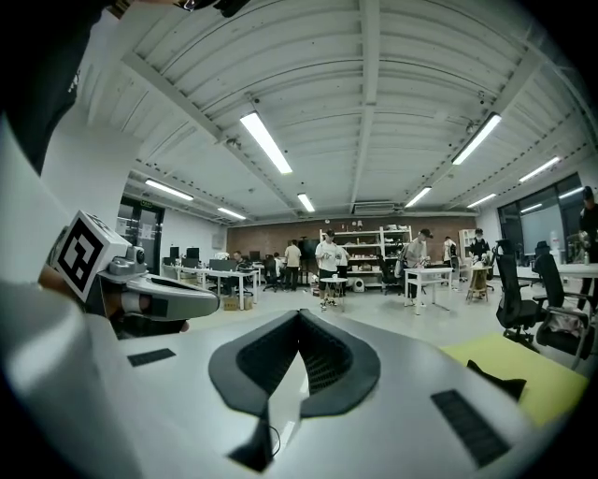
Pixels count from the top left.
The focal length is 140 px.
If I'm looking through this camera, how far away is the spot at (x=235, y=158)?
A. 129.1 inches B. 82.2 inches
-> B.
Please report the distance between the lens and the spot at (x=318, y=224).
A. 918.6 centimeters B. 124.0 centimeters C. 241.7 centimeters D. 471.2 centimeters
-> D.
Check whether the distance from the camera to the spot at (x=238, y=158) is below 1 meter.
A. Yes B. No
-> B.
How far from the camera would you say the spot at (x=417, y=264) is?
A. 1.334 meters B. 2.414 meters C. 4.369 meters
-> B.
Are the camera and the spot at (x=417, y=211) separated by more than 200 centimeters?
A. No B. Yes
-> B.
